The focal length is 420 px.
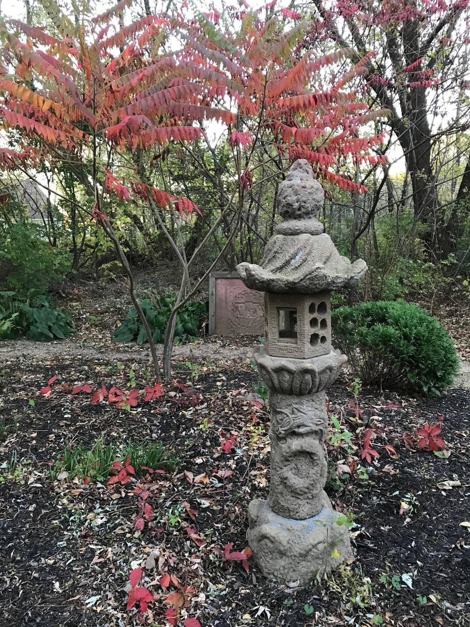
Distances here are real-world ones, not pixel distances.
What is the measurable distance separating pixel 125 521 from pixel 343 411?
2.20 meters

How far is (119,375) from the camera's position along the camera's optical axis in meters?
5.43

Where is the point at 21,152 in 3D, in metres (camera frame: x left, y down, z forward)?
(2.19, -1.65, 4.27)

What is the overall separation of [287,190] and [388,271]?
613 cm

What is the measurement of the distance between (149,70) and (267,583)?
3.57 meters

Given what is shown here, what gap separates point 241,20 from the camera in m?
5.02

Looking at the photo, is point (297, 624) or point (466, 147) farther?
point (466, 147)

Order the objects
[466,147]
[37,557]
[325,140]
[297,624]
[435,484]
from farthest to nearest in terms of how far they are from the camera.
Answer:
[466,147] → [325,140] → [435,484] → [37,557] → [297,624]

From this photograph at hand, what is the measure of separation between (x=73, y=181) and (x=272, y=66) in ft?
23.5

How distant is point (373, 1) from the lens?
20.0 feet

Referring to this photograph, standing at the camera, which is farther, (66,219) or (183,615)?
(66,219)

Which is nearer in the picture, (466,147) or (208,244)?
(466,147)

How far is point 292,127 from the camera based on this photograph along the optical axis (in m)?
4.00

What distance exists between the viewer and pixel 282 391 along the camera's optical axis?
2.30 metres

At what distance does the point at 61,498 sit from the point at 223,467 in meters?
1.21

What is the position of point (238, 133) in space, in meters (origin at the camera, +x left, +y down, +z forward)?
(-0.03, -1.38, 3.20)

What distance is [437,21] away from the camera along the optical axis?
6.47 meters

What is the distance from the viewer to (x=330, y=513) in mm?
2480

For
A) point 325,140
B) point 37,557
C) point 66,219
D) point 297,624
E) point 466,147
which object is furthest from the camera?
point 66,219

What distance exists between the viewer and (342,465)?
10.5 ft

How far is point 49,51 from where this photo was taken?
327 centimetres

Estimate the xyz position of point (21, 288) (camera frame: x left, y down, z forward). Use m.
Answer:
(4.28, -0.49, 8.34)

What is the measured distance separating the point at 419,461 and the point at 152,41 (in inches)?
213
